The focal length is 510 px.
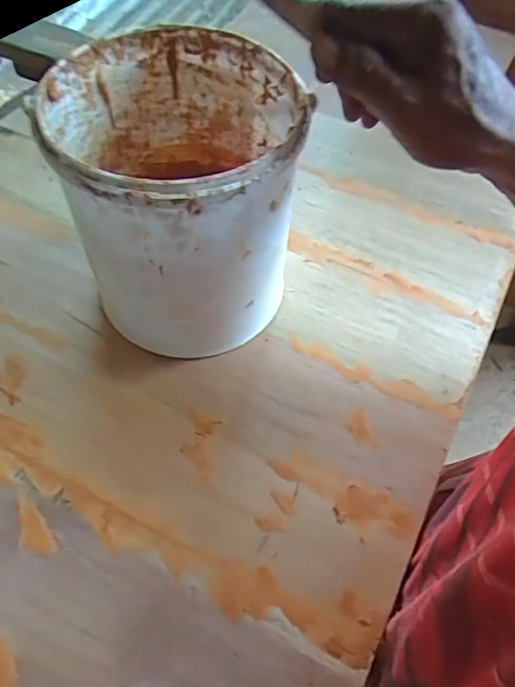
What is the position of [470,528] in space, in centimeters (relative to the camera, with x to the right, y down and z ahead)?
(13.2, 11.5, 31.5)

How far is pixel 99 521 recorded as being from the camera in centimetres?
38.5

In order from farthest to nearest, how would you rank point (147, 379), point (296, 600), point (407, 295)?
1. point (407, 295)
2. point (147, 379)
3. point (296, 600)

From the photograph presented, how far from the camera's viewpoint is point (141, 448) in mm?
414

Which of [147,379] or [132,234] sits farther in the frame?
[147,379]

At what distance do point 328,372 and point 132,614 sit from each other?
0.244 meters

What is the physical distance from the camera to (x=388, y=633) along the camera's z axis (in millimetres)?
349

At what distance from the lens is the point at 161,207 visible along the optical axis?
29.8 cm

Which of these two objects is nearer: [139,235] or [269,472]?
[139,235]

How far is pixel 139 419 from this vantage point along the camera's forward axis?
42.7 cm

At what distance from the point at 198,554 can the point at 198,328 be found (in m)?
0.172

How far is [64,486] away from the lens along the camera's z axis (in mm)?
397

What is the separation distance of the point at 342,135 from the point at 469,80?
1.111 ft

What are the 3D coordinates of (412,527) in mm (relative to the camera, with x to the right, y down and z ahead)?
(118, 140, 388)

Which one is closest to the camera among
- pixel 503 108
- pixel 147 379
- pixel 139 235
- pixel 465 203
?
pixel 503 108

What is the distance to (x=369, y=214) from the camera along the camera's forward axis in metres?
0.561

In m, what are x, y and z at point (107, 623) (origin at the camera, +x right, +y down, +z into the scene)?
(-0.103, 0.193, 0.350)

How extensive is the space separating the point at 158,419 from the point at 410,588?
0.753 ft

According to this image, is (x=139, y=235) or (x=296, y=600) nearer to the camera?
(x=139, y=235)

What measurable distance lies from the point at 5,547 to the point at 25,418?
0.332 feet

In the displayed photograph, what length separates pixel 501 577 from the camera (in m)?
0.246

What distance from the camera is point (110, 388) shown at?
1.449ft

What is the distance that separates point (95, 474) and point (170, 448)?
0.203ft
